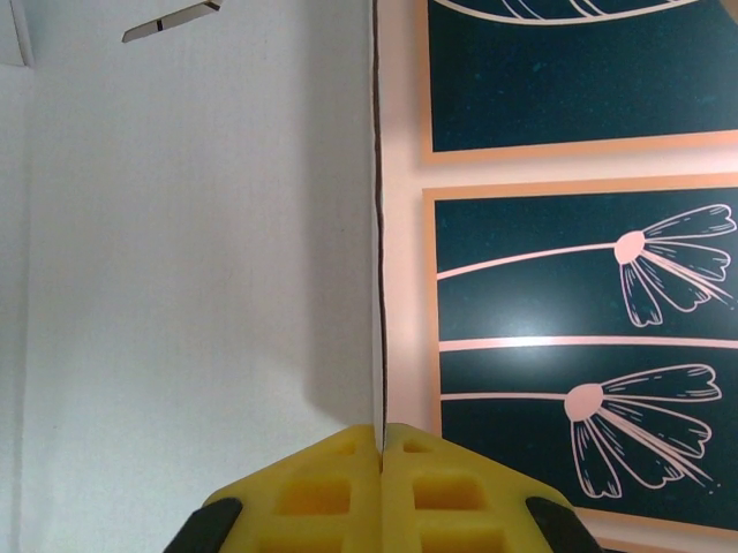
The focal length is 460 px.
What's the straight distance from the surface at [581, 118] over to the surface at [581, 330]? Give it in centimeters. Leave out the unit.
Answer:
18.4
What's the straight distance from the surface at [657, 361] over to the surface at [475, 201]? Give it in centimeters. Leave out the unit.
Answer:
21.4
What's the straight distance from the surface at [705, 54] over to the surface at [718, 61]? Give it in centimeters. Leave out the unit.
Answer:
1.1
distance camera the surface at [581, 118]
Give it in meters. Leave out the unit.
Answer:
0.372
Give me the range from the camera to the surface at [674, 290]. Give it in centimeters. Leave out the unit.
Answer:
38.1
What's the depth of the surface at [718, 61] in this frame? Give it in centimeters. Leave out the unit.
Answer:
33.7
